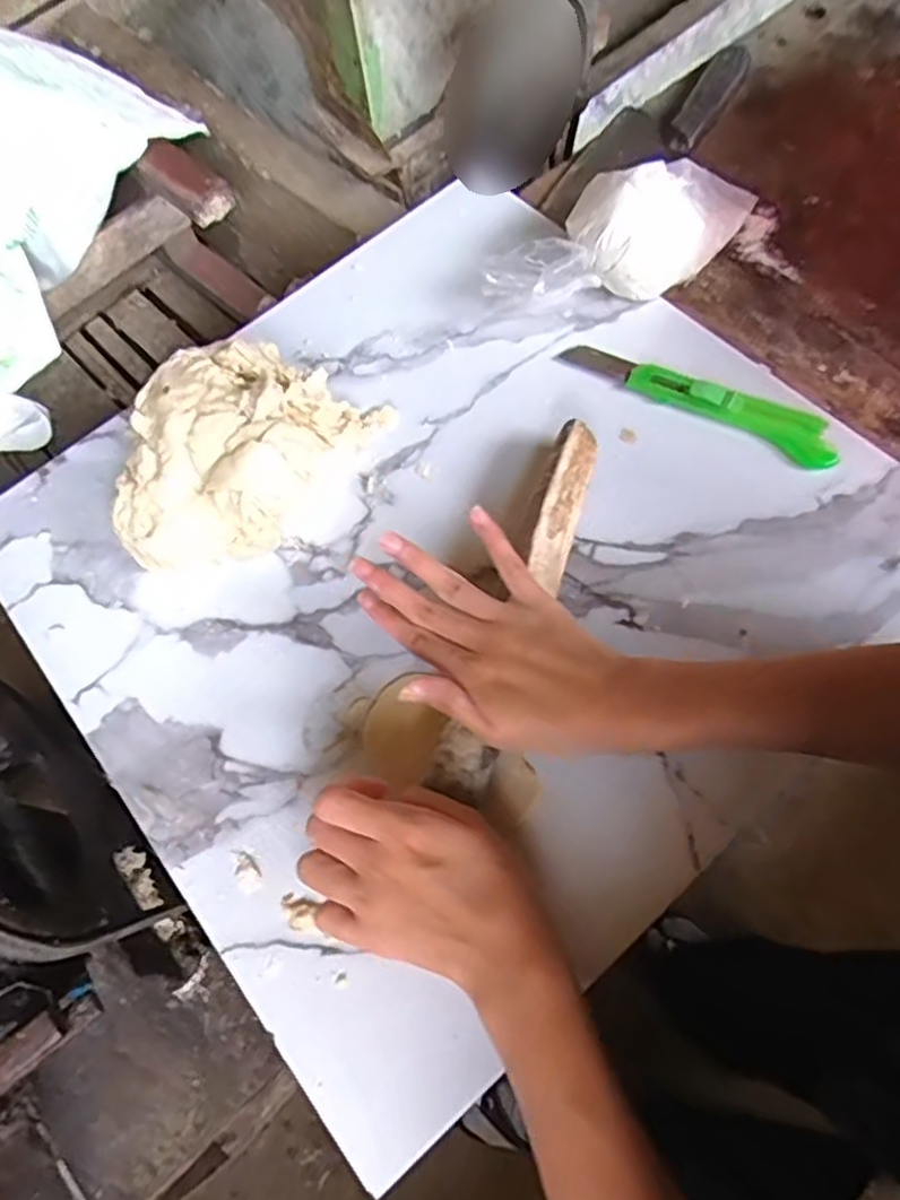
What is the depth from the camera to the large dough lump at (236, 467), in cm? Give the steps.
Edges: (130, 416), (394, 416)
Actual size across the view ≈ 17.3 cm
Size in pixels = 394 − 130 = 264 px
Focal length ≈ 730 px
Depth = focal length × actual size ÷ size in pixels = 730 × 17.3 ÷ 264 = 47.8 cm
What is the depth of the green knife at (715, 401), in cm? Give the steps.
Edges: (575, 347), (837, 464)
Actual size across the view ≈ 19.3 cm
Size in pixels = √((837 − 575)² + (464 − 347)²) = 287 px
Depth = focal length × actual size ÷ size in pixels = 730 × 19.3 ÷ 287 = 49.1 cm
